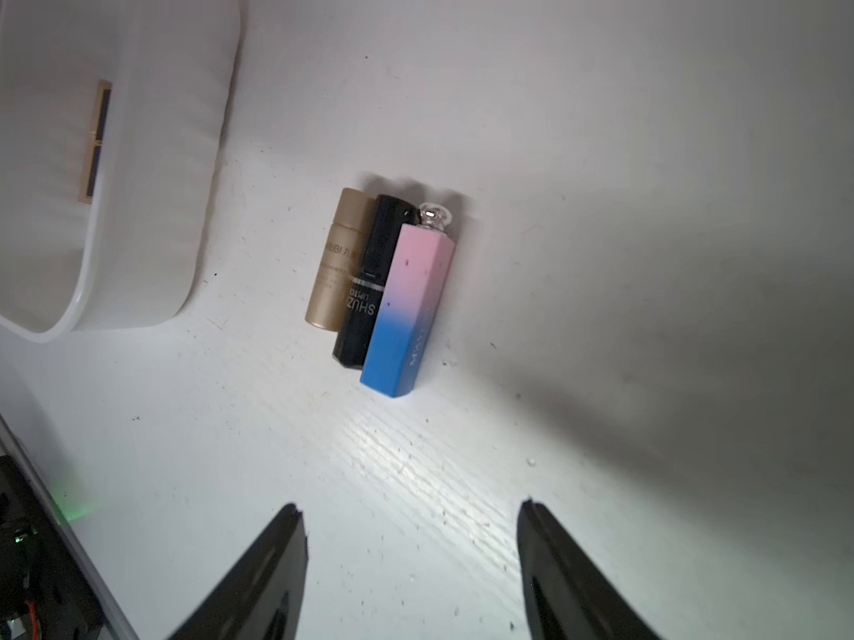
Based on this camera view, which vertical direction (down or up) increases the gripper's clearance from the white storage box at pixel (160, 63)? -> down
In the direction the gripper is pointing, would moving 10cm take the fingertips beyond the white storage box at pixel (160, 63)? Write 1 for yes and 0 for no. -> 0
On which side of the gripper's jaws does the white storage box at pixel (160, 63) appear in the photo, left or right? -> left
Could you check if the black lipstick is to the left or right of the white storage box at pixel (160, 63) in this image? -> right
can you tell me if the white storage box at pixel (160, 63) is down or up from the black lipstick in the picture? -> up
